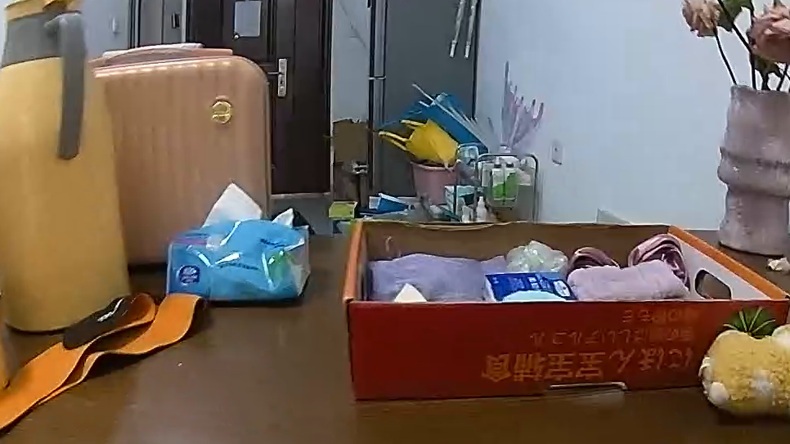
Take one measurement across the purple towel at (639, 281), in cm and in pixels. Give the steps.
Actual size ≈ 10.2 cm
Opposite edges: (569, 285), (680, 279)
Apparent size = sqrt((680 - 569)^2 + (285 - 279)^2) = 111 px
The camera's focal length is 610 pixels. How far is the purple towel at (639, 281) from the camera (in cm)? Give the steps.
Distance from the camera = focal length * actual size / apparent size = 610 * 10.2 / 111 = 56.1 cm
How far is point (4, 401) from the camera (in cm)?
34.9
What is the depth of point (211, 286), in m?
0.54
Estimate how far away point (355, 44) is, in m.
4.48
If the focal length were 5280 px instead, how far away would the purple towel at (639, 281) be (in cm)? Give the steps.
Distance from the camera = focal length * actual size / apparent size = 5280 * 10.2 / 111 = 485.2 cm
